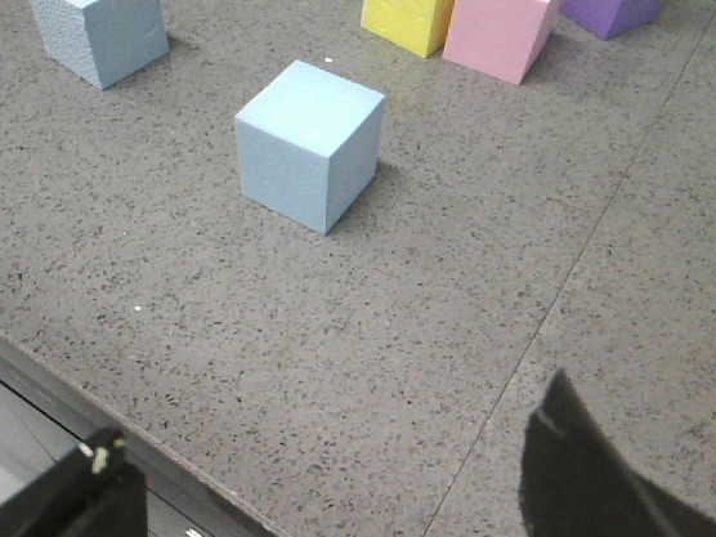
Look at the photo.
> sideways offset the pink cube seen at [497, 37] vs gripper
Right 11.8 cm
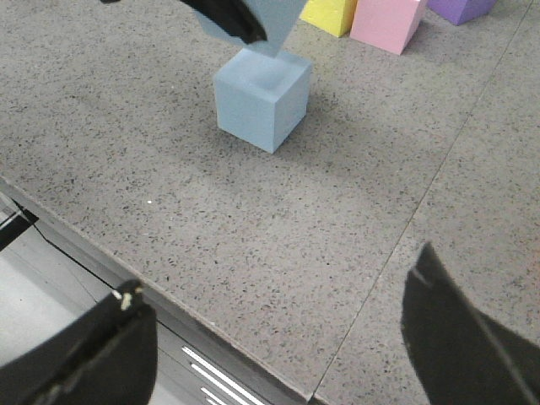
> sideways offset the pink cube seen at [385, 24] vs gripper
Right 11.6 cm
